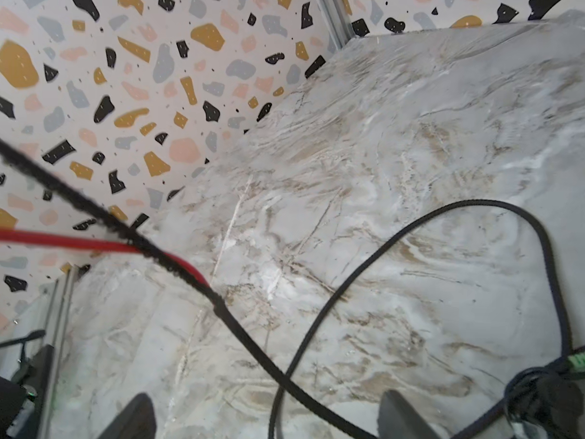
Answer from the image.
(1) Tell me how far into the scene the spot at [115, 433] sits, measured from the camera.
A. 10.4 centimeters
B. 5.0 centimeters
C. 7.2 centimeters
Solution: C
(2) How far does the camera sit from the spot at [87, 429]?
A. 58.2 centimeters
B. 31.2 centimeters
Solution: B
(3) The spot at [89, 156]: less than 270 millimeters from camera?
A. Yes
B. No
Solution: B
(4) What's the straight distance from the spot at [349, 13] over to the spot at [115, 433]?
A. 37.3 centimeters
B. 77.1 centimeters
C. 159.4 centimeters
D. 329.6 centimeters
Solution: B
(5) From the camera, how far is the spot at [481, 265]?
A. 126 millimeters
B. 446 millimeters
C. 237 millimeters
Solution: C
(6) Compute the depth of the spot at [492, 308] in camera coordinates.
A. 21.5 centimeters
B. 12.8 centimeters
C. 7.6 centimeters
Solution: A
